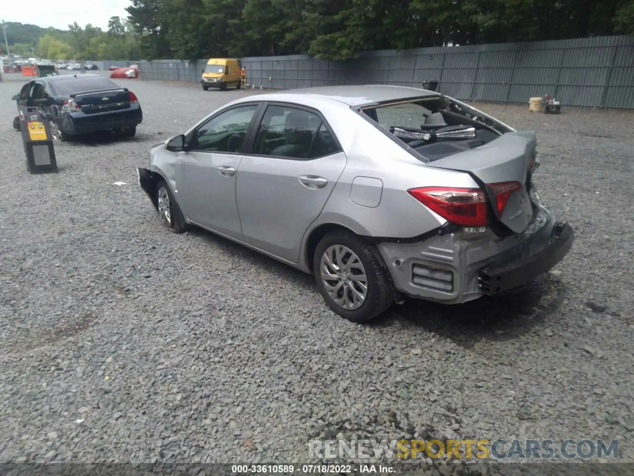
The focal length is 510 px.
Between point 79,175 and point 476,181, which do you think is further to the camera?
point 79,175

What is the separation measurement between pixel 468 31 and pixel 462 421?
1074 inches

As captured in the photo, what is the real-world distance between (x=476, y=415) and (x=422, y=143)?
1.89 metres

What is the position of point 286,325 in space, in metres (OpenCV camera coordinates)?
(-0.24, 0.67, 3.95)

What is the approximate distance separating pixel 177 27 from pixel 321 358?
54658 mm

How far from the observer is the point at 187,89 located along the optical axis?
37.3 meters

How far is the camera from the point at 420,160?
343 centimetres

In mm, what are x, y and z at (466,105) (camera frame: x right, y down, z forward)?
(1406, -1239, 4797)

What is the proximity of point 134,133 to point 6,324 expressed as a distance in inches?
408

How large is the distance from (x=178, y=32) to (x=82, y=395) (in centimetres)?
5356

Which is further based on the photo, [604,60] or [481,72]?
[481,72]

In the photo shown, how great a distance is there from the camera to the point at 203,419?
296 cm

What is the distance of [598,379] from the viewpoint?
3164 millimetres

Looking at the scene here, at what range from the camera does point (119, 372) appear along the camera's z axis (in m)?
3.41

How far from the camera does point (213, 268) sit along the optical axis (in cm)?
507

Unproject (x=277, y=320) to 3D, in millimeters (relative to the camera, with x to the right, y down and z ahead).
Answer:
(-313, 651, 4023)

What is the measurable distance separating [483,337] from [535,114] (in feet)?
51.9

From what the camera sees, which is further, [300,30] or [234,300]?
[300,30]

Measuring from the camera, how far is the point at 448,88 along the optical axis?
79.9ft

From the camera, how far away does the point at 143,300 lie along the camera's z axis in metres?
4.41

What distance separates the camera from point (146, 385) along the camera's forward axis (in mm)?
3262

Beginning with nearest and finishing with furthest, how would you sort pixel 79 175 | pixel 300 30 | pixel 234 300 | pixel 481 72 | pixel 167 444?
1. pixel 167 444
2. pixel 234 300
3. pixel 79 175
4. pixel 481 72
5. pixel 300 30

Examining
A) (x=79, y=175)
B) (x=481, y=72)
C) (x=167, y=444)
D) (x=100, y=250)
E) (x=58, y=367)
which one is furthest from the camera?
(x=481, y=72)
